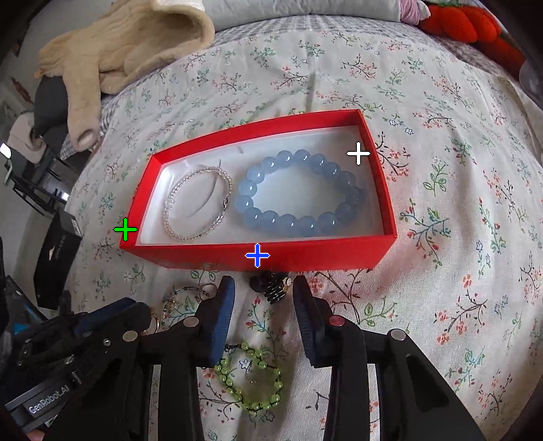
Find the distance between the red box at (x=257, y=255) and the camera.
About 4.4 inches
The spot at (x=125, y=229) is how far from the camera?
About 5.4 inches
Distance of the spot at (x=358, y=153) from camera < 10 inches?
Yes
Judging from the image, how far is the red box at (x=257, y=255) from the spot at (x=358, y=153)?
About 3.4 inches
